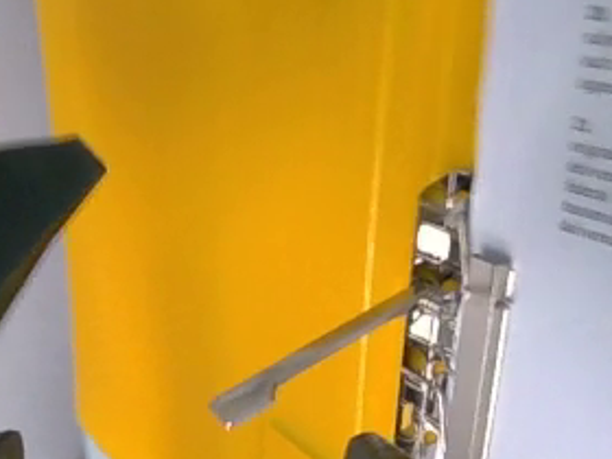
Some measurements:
Operator: Which of these is closer to the viewer: pixel (106, 313) or pixel (315, 324)?
Robot: pixel (315, 324)
Operator: Would you say pixel (580, 182) sits under 40 centimeters away from the camera?
Robot: Yes
Operator: how much behind pixel (567, 71) is pixel (401, 92)
(in centimetres) Leave out the unit.
Robot: 4.3
Operator: Which one is more in the foreground, pixel (606, 361) or pixel (112, 20)?
Robot: pixel (606, 361)
Operator: Tell me how far it is between pixel (606, 361) and pixel (106, 313). (in centimetres) Leave out the unit.
Robot: 28.2
